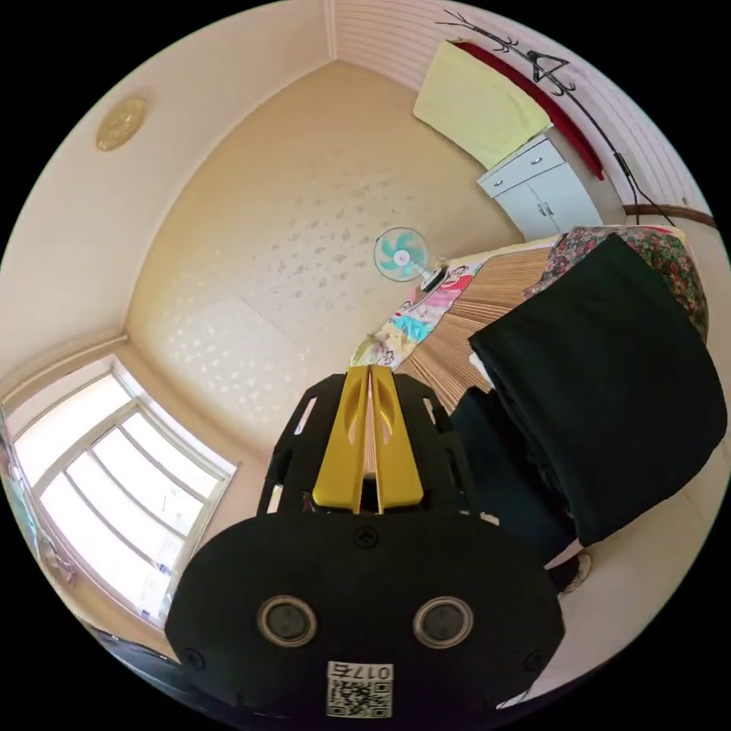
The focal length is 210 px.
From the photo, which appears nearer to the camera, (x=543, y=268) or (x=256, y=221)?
(x=543, y=268)

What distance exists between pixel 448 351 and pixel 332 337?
1181mm

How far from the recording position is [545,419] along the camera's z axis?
189 mm

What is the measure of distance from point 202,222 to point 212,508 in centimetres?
258.0

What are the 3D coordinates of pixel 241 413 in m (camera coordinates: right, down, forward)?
(-1.306, 0.393, 1.967)

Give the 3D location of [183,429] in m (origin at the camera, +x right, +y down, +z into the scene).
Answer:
(-1.904, 0.561, 1.694)

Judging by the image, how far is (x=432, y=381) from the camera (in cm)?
72.7

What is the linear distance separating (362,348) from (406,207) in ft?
3.989

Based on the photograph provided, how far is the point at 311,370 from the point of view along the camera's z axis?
6.057 ft

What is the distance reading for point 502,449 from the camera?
0.268m

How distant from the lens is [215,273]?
1.463 m

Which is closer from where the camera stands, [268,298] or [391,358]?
[391,358]

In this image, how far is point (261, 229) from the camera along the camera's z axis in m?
1.378

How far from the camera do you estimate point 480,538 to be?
0.042 meters

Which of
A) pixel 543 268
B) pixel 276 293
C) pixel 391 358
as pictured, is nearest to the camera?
pixel 543 268

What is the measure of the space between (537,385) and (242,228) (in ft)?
6.826

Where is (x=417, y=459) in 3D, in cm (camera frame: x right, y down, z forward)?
(1.7, 3.0, 7.0)

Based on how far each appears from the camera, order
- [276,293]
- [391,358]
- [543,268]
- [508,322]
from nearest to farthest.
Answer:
[508,322] < [543,268] < [391,358] < [276,293]

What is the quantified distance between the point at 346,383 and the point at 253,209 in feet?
6.672

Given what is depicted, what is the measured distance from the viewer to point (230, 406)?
193.7 cm

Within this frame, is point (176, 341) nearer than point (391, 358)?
No

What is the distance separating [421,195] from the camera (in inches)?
53.86

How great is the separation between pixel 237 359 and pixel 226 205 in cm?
140.7
